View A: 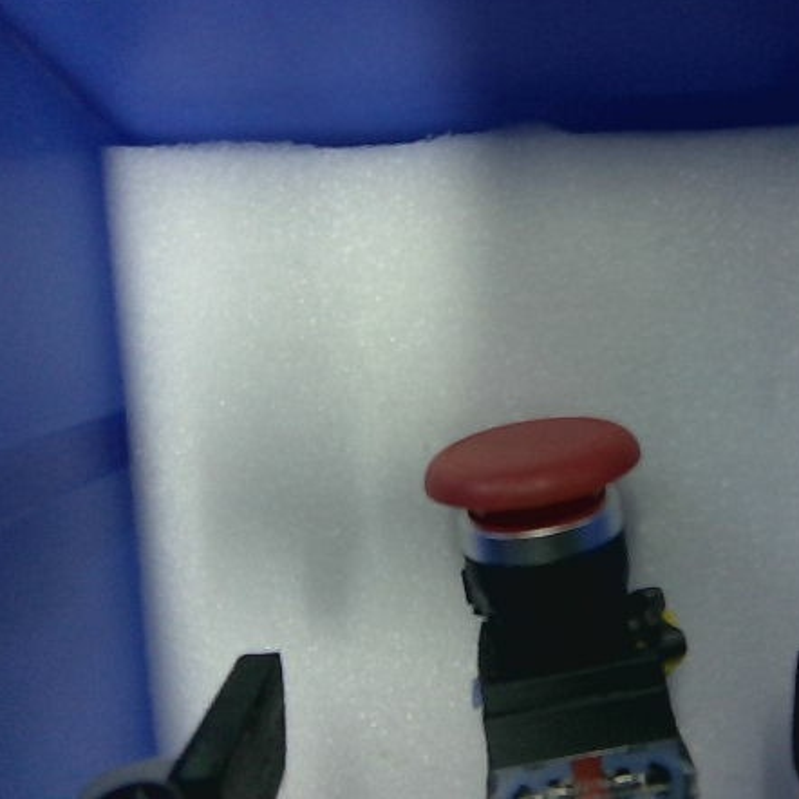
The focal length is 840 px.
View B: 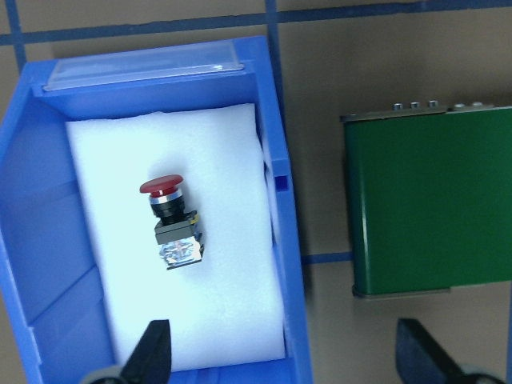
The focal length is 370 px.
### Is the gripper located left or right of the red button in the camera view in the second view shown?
right

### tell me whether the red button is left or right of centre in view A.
right

